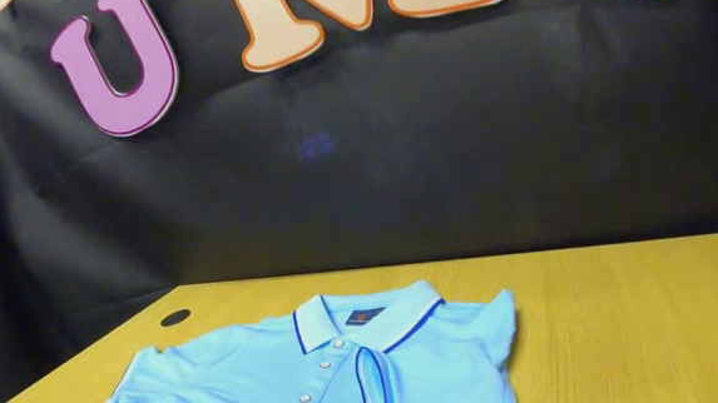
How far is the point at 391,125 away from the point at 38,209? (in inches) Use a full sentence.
The 3D distance between the point at 391,125 and the point at 38,209 comes to 29.8 in.

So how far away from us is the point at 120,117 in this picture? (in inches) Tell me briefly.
The camera depth at the point at 120,117 is 23.3 in.

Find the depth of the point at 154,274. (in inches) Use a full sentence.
The distance between the lens and the point at 154,274 is 27.8 in.

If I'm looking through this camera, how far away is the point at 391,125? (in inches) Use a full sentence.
The range from the camera to the point at 391,125 is 19.7 in.

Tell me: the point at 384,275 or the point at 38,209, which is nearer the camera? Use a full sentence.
Comparing how far the point at 384,275 and the point at 38,209 are from the camera, the nearer is the point at 384,275.

